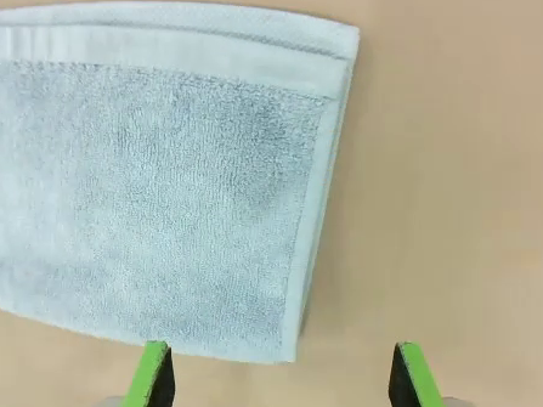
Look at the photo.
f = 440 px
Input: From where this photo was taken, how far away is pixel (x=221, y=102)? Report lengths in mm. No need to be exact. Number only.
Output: 198
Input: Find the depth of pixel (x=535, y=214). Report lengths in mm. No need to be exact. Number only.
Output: 202
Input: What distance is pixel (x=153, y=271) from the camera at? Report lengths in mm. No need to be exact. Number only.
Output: 229
